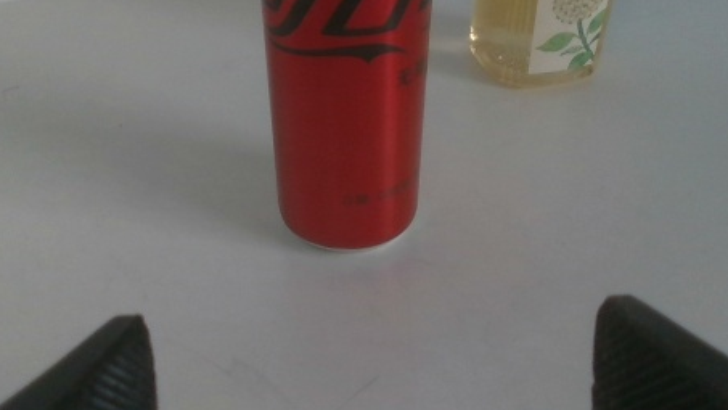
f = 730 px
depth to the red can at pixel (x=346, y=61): 22 cm
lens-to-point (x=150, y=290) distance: 27 cm
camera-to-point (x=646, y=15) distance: 48 cm
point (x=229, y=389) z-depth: 24 cm
